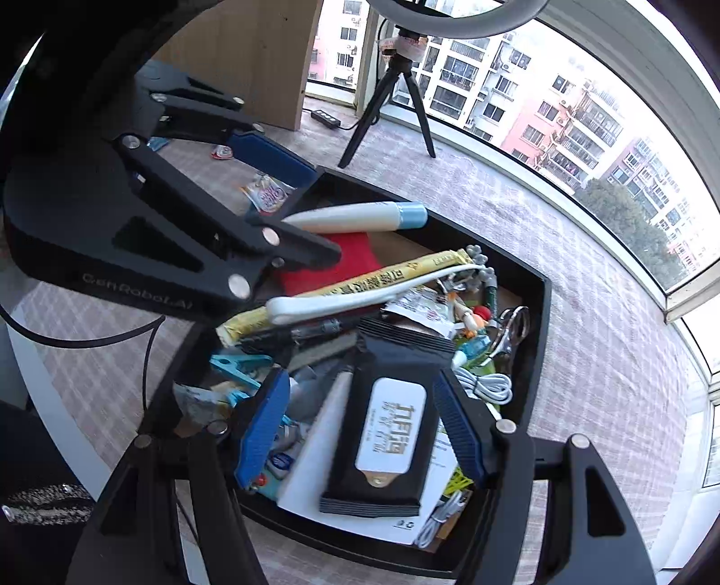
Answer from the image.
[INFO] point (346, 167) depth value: 37.9 cm
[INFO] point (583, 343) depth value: 31.4 cm
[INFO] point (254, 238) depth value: 9.0 cm
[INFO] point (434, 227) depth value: 30.4 cm
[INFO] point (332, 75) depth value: 43.0 cm
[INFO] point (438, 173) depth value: 40.1 cm
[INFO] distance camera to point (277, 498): 16.1 cm
